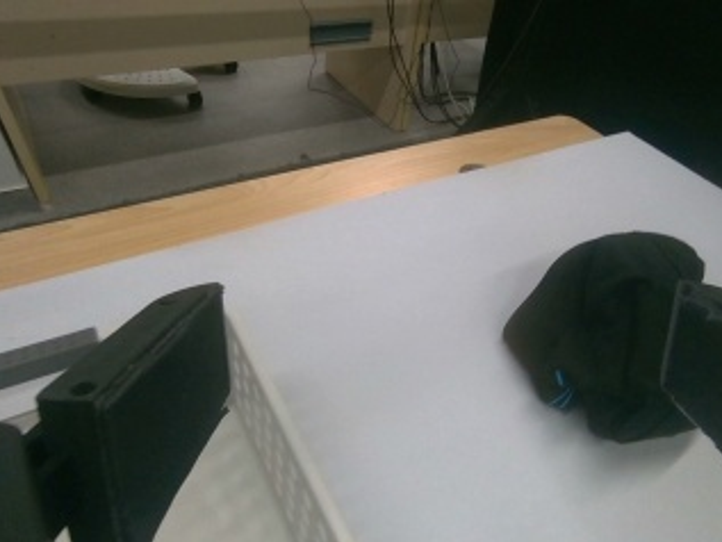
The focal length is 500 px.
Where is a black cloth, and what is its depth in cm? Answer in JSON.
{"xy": [604, 326], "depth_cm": 30.9}
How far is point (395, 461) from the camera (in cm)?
29.9
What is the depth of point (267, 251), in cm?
41.7
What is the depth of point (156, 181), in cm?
144.6
